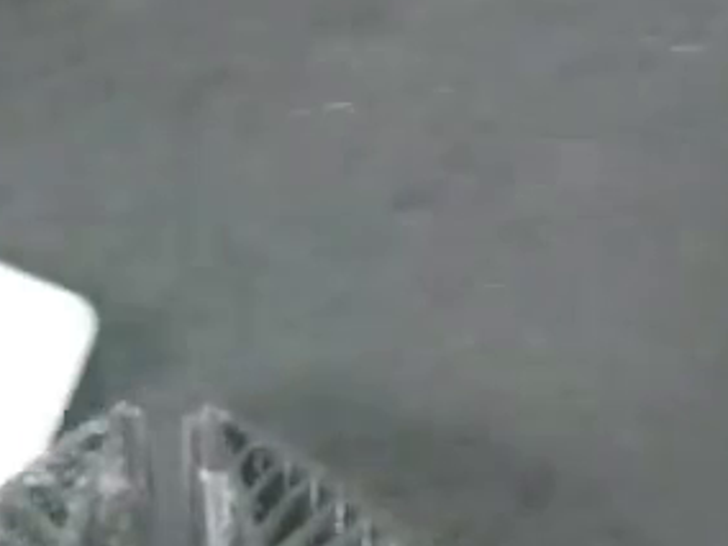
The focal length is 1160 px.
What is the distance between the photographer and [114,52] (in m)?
0.137

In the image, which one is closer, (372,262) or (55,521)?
(55,521)

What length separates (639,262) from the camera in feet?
0.493

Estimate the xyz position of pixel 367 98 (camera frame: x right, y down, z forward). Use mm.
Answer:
(0, -21, 143)

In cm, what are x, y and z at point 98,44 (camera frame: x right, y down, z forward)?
(-3.2, -2.7, 13.7)

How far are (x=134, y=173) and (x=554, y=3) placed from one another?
0.056 metres

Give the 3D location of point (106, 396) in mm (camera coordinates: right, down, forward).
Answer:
(-31, 15, 138)

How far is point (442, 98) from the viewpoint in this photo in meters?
0.145

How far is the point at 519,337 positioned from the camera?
147 millimetres

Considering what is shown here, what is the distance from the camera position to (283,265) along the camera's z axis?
0.465 ft

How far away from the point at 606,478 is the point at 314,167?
5.4cm

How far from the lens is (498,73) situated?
14.6 centimetres

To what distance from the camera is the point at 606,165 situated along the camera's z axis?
149 mm

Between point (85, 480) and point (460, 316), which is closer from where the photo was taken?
point (85, 480)

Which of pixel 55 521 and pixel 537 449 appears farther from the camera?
pixel 537 449

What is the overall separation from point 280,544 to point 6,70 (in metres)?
0.067

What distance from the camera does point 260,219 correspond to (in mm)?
141

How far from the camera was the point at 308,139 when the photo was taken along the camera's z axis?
0.142 metres

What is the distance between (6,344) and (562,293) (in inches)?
2.69

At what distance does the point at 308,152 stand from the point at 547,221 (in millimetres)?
31

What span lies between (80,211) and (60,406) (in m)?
0.024
